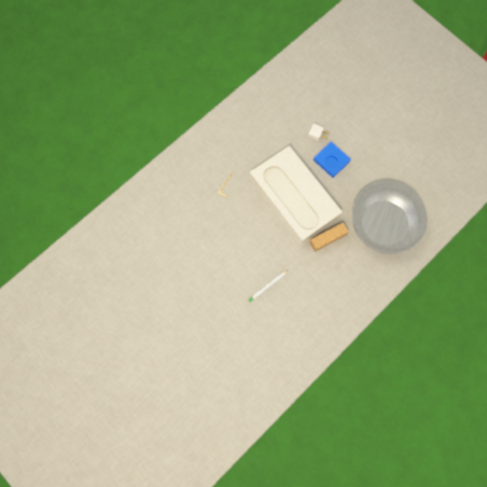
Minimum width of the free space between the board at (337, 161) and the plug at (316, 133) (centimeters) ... 1.0
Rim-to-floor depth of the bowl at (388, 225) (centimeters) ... 4.2
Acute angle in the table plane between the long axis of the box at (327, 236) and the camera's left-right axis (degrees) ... 28
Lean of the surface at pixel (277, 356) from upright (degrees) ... 90
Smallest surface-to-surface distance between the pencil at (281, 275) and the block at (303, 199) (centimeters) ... 6.4
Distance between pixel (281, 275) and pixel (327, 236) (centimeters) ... 13.2
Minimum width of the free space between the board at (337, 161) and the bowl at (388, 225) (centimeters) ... 8.0
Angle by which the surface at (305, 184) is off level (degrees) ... 0
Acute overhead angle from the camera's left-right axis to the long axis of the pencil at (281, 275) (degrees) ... 38
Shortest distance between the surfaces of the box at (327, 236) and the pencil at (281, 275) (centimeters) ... 7.4
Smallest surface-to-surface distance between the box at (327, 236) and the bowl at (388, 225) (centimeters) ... 1.3
